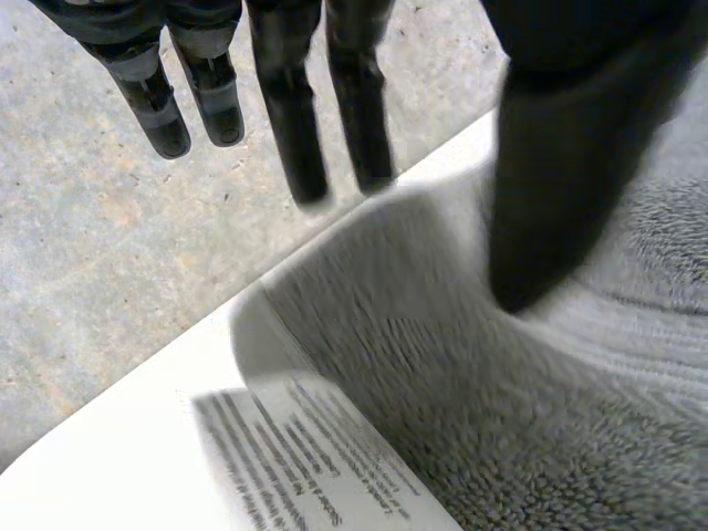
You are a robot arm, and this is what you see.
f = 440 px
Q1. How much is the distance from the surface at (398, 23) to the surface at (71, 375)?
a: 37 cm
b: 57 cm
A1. b

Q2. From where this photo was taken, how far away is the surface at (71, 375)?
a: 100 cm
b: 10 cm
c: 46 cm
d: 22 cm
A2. c

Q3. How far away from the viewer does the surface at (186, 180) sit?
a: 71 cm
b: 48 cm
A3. b

